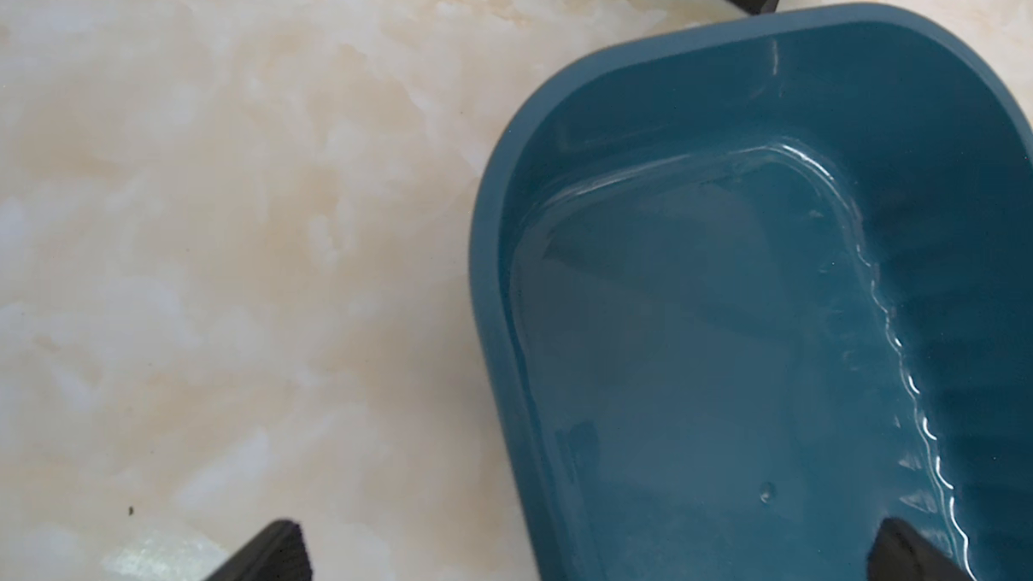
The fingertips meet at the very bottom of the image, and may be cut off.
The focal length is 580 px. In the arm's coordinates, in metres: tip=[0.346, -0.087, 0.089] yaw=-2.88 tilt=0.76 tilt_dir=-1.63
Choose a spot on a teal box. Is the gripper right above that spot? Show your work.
Teal box: pixel (754, 350)
Spot straight below the gripper: (516, 481)
Offset right in the picture: about 0.078 m
Offset up in the picture: about 0.036 m
Picture right, in the arm's axes = (cos(yaw), sin(yaw)) = (cos(-2.88), sin(-2.88)) = (-0.966, -0.259)
Picture up, in the arm's axes = (-sin(yaw), cos(yaw)) = (0.259, -0.966)
Move = offset right * picture right + offset up * picture up = 0.078 * (-0.966, -0.259) + 0.036 * (0.259, -0.966) = (-0.066, -0.055) m
New position = tip + move = (0.346, -0.087) + (-0.066, -0.055) = (0.280, -0.142) m
Length of the move = sqrt((-0.066)^2 + (-0.055)^2) = 0.086 m
Lined up (within 0.02 m)? 0.086 >= 0.02, so no
